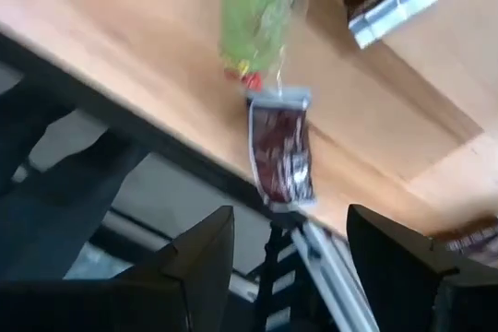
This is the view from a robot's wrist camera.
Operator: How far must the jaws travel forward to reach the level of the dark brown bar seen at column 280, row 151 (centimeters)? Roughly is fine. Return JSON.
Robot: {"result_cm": 3}
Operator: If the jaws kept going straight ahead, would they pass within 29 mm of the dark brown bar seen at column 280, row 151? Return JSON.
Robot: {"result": true}
